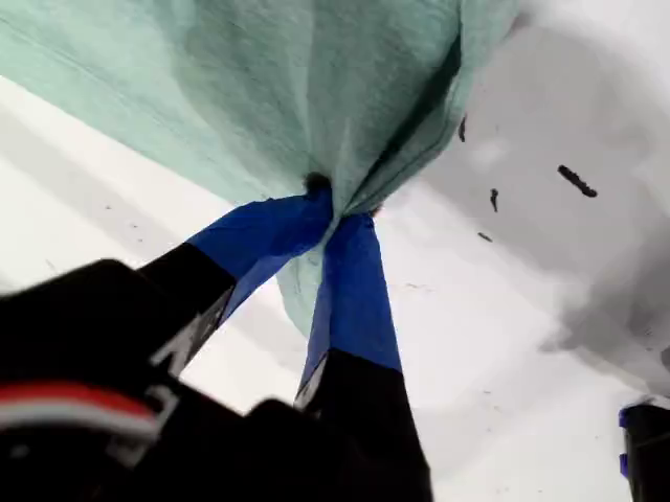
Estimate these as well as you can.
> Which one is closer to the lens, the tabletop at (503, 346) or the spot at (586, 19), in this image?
spot at (586, 19)
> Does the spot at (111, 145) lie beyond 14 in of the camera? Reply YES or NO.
NO
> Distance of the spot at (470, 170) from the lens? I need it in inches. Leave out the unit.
7.1
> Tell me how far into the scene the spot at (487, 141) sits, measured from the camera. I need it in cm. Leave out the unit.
17.2
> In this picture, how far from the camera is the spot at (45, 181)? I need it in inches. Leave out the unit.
10.1
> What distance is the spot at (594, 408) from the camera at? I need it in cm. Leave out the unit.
24.3
